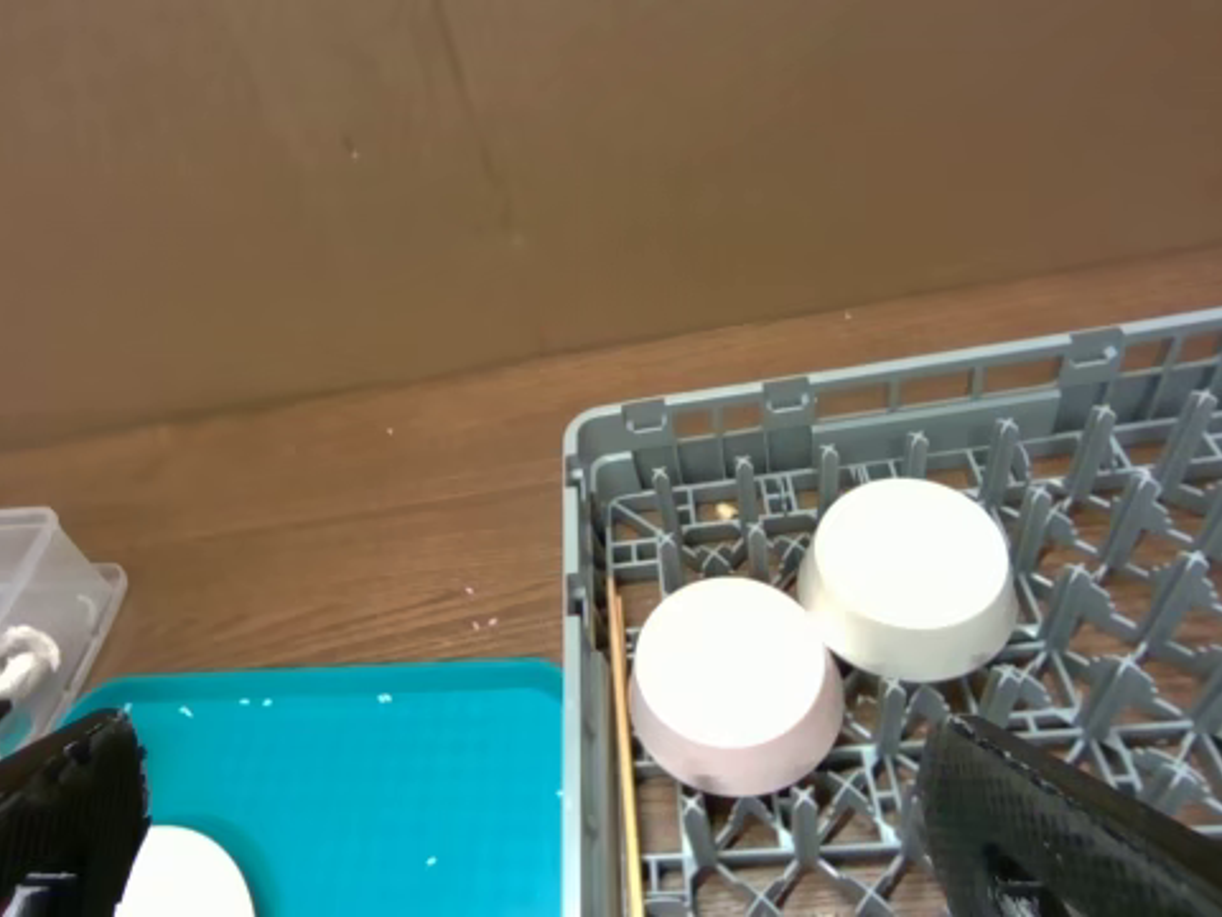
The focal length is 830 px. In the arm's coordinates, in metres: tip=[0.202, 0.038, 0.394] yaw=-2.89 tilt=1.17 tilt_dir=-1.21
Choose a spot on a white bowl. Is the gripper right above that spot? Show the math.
White bowl: at (734, 676)
Going straight down, the gripper lands: below the image
Error right in the image ≈ 0.026 m
Error up in the image ≈ 0.163 m
Image right, in the arm's axes = (cos(yaw), sin(yaw)) = (cos(-2.89), sin(-2.89)) = (-0.969, -0.249)
Image up, in the arm's axes = (-sin(yaw), cos(yaw)) = (0.249, -0.969)
Move = error right · image right + error up · image up = 0.026 · (-0.969, -0.249) + 0.163 · (0.249, -0.969) = (0.015, -0.164) m
Goal = tip + move = (0.202, 0.038) + (0.015, -0.164) = (0.217, -0.126) m
Distance to move = √(0.015² + (-0.164)²) = 0.165 m
Lined up (within 0.02 m)? 0.165 ≥ 0.02, so no
